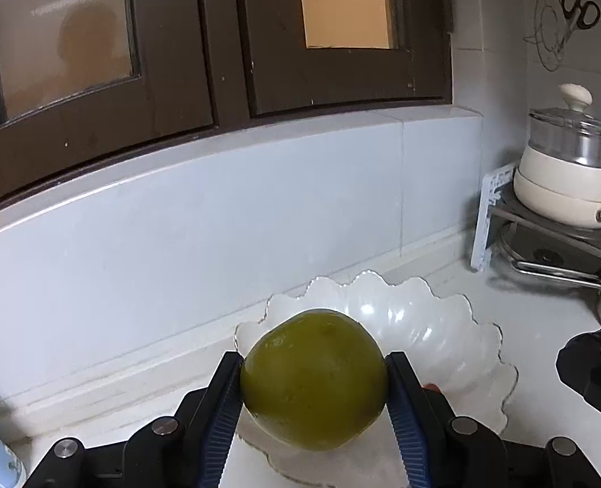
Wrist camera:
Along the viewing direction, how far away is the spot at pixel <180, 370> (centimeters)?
It's roughly 38.1 centimeters from the lens.
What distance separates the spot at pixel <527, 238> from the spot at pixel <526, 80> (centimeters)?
Somewhere around 30.9 centimeters.
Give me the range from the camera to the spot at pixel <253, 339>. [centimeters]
Looks like 37.1 centimeters.
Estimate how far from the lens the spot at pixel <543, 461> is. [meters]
0.056 meters.
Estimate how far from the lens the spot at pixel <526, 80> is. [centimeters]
Roughly 51.4 centimeters.
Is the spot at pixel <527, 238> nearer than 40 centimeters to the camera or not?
No.
